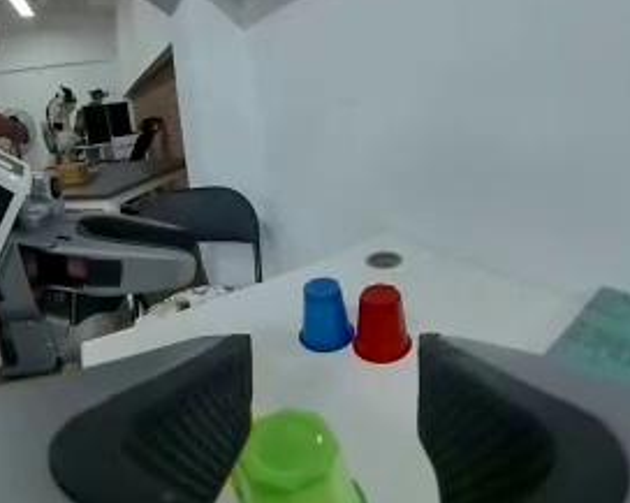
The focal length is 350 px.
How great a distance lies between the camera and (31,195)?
21.6cm

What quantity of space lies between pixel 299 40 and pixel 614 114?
754mm

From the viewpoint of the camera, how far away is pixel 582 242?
0.42 m

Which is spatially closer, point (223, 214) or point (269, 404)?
point (269, 404)

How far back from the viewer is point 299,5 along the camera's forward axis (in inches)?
29.68

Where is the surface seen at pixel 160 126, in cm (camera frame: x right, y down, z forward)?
(-152.6, -116.4, 312.7)

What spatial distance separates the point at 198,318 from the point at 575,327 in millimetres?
516

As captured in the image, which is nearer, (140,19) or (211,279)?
(211,279)

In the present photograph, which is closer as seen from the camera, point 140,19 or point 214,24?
point 214,24

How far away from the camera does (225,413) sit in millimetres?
95

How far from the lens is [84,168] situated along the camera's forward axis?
67.22 inches

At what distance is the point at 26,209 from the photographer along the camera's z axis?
0.651ft

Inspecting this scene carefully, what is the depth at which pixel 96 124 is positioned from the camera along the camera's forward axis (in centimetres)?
367.4

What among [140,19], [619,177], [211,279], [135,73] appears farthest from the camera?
[135,73]

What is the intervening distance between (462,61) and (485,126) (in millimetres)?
111

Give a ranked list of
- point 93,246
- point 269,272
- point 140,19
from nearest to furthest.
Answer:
1. point 93,246
2. point 269,272
3. point 140,19

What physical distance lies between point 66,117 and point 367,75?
476.5 cm

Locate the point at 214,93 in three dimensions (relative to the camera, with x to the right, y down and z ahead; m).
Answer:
(-0.366, -0.544, 1.132)

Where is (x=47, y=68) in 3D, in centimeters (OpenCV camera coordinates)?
(-388.5, -237.2, 387.3)

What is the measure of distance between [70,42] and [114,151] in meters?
2.32

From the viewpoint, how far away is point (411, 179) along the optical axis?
65.7cm

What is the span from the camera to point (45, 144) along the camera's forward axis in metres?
4.05

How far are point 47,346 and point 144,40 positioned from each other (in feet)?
9.69
